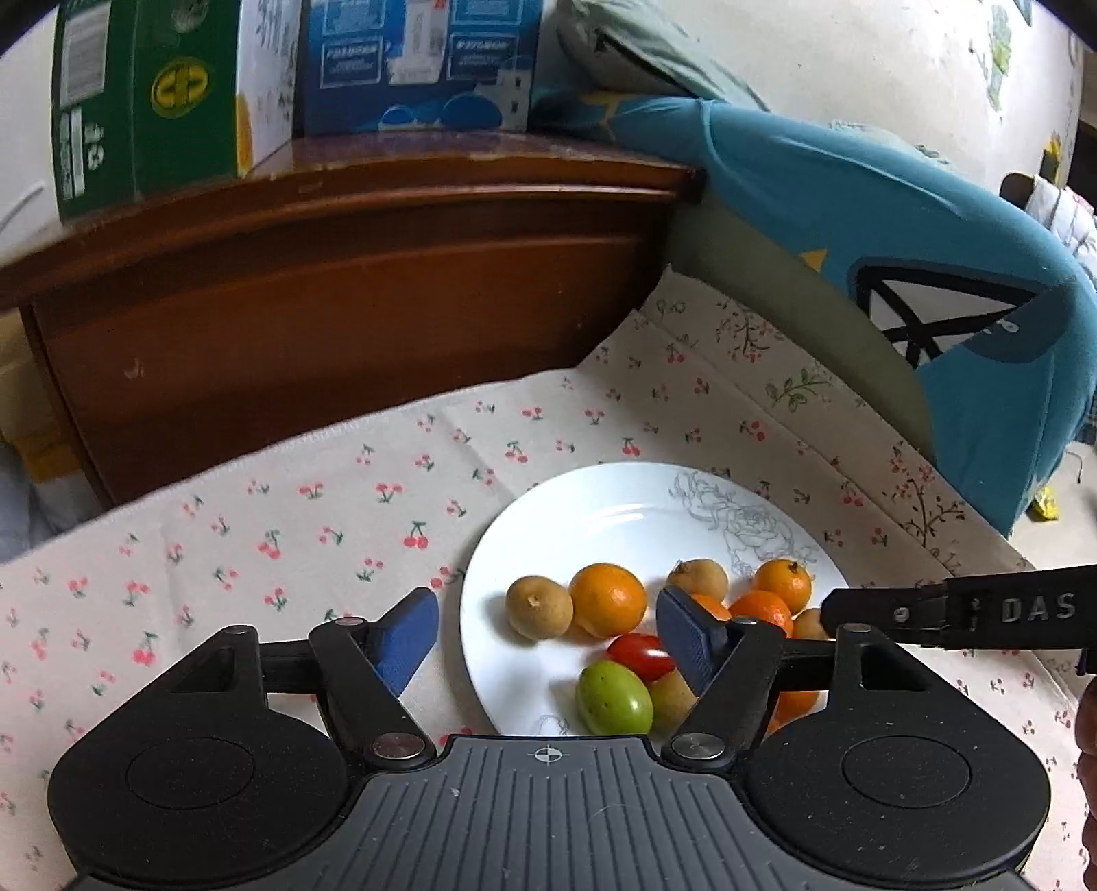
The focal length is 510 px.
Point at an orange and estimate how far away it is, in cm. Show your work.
Position in the image: (607, 595)
Endpoints: (603, 563), (614, 636)
Span in the image = sqrt((614 - 603)^2 + (636 - 563)^2) = 74 px
Real span: about 3.2 cm
Depth = focal length * real span / span in the image = 510 * 3.2 / 74 = 22.1 cm
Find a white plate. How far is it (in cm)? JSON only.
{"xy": [645, 518], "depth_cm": 27.7}
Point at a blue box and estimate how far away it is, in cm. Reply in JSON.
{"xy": [386, 63], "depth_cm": 35.7}
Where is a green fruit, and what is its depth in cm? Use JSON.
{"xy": [611, 697], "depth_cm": 17.6}
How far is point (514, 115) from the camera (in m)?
0.407
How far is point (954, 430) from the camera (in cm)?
21.0
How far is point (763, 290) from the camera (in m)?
0.308
